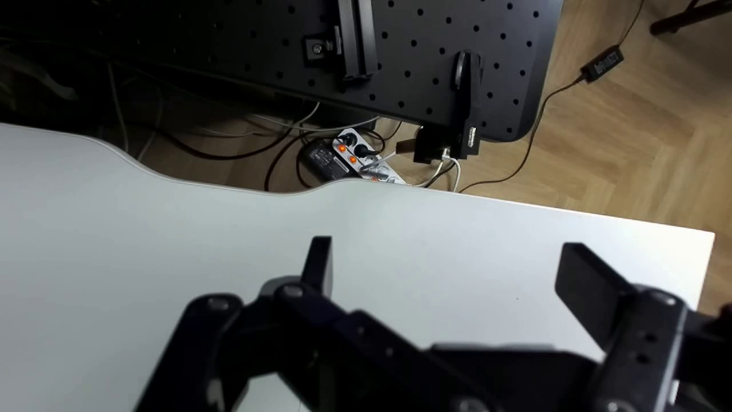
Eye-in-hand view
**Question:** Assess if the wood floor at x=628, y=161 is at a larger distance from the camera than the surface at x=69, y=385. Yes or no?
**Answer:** yes

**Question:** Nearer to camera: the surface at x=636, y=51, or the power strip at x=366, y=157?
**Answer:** The nearer one is the power strip at x=366, y=157.

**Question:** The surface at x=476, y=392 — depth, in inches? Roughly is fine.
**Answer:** 3 inches, roughly.

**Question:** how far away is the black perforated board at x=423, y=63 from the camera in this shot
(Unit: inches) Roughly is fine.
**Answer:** About 17 inches from the camera.

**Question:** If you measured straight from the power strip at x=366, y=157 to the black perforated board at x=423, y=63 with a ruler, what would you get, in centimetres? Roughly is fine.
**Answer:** They're about 74 centimetres apart.

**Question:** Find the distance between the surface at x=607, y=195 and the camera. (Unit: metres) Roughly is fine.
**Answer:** Close to 1.44 metres.

